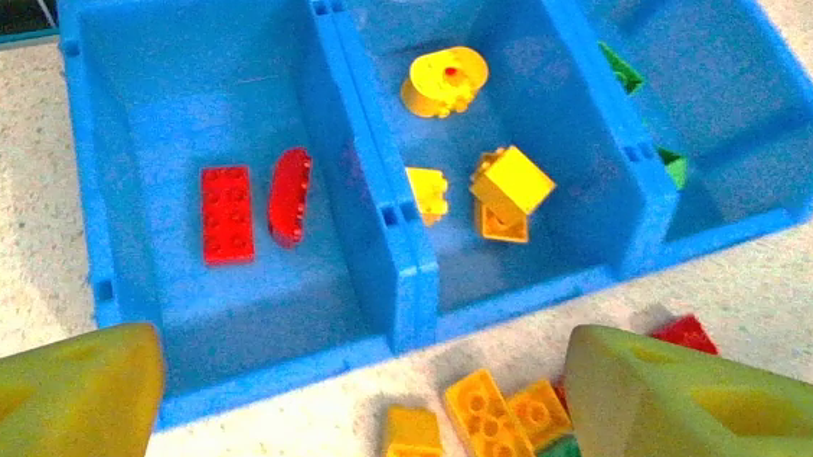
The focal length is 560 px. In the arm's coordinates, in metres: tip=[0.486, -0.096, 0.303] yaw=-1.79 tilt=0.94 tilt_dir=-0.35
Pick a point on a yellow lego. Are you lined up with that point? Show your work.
Yellow lego: at (412, 449)
Spot straight below the gripper: (283, 404)
Error right in the image ≈ 0.075 m
Error up in the image ≈ -0.024 m
Image right, in the arm's axes = (cos(yaw), sin(yaw)) = (cos(-1.79), sin(-1.79)) = (-0.217, -0.976)
Image up, in the arm's axes = (-sin(yaw), cos(yaw)) = (0.976, -0.217)
Move = error right · image right + error up · image up = 0.075 · (-0.217, -0.976) + (-0.024) · (0.976, -0.217) = (-0.040, -0.068) m
Target = tip + move = (0.486, -0.096) + (-0.040, -0.068) = (0.446, -0.164) m
Distance to move = √((-0.040)² + (-0.068)²) = 0.079 m
Lined up (within 0.02 m)? 0.079 ≥ 0.02, so no
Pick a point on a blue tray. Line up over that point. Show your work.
Blue tray: at (240, 67)
Spot straight below the gripper: (283, 404)
Error right in the image ≈ -0.047 m
Error up in the image ≈ 0.223 m
Image right, in the arm's axes = (cos(yaw), sin(yaw)) = (cos(-1.79), sin(-1.79)) = (-0.217, -0.976)
Image up, in the arm's axes = (-sin(yaw), cos(yaw)) = (0.976, -0.217)
Move = error right · image right + error up · image up = -0.047 · (-0.217, -0.976) + 0.223 · (0.976, -0.217) = (0.228, -0.003) m
Target = tip + move = (0.486, -0.096) + (0.228, -0.003) = (0.714, -0.099) m
Distance to move = √(0.228² + (-0.003)²) = 0.228 m
Lined up before the move (within 0.02 m)? 0.228 ≥ 0.02, so no
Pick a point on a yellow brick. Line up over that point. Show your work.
Yellow brick: at (541, 413)
Spot straight below the gripper: (283, 404)
Error right in the image ≈ 0.161 m
Error up in the image ≈ -0.004 m
Image right, in the arm's axes = (cos(yaw), sin(yaw)) = (cos(-1.79), sin(-1.79)) = (-0.217, -0.976)
Image up, in the arm's axes = (-sin(yaw), cos(yaw)) = (0.976, -0.217)
Move = error right · image right + error up · image up = 0.161 · (-0.217, -0.976) + (-0.004) · (0.976, -0.217) = (-0.039, -0.156) m
Target = tip + move = (0.486, -0.096) + (-0.039, -0.156) = (0.447, -0.252) m
Distance to move = √((-0.039)² + (-0.156)²) = 0.161 m
Lined up before the move (within 0.02 m)? 0.161 ≥ 0.02, so no
